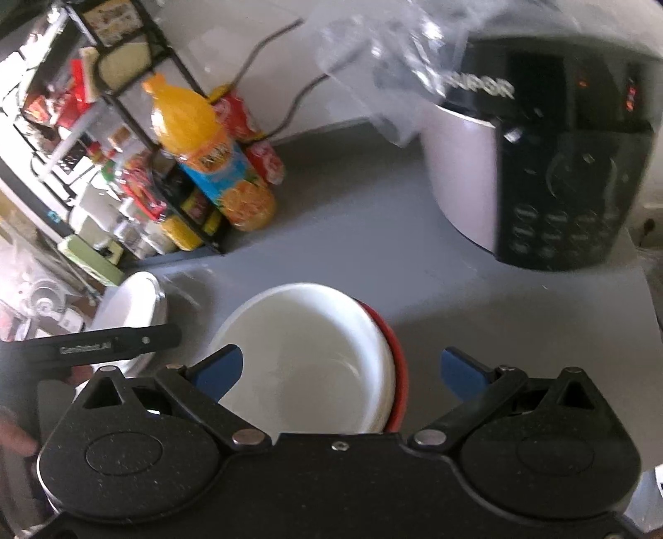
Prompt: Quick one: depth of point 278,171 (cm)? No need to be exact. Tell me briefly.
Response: The range from the camera to point 278,171 is 53cm.

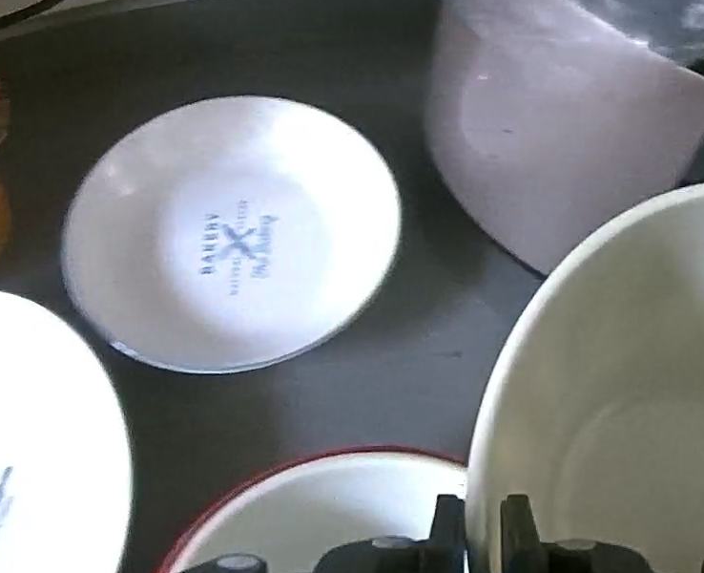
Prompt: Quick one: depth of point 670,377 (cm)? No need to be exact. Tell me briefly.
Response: The range from the camera to point 670,377 is 18cm.

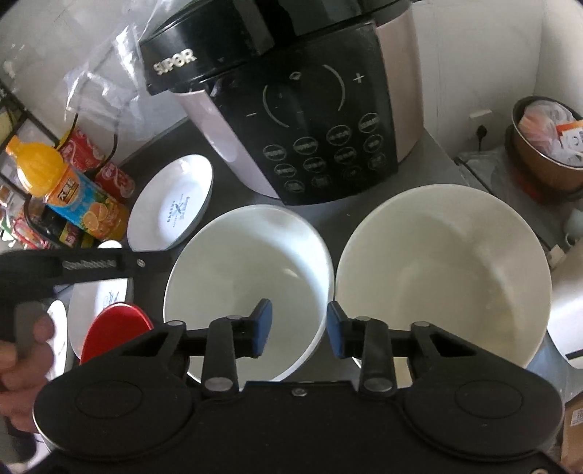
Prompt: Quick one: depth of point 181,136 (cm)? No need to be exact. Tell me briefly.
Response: The range from the camera to point 181,136 is 47cm.

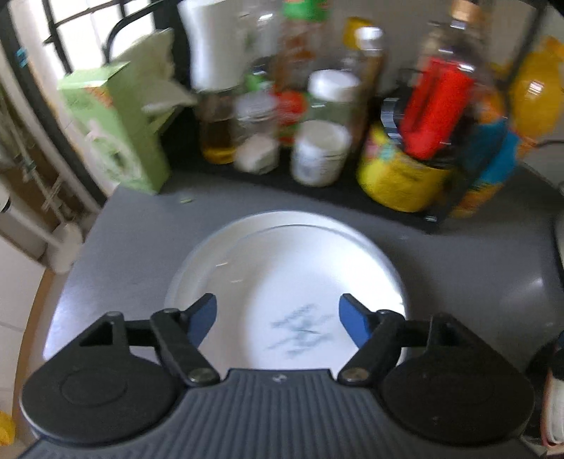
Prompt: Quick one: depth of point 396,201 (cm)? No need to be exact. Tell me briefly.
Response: The range from the camera to point 396,201 is 27cm.

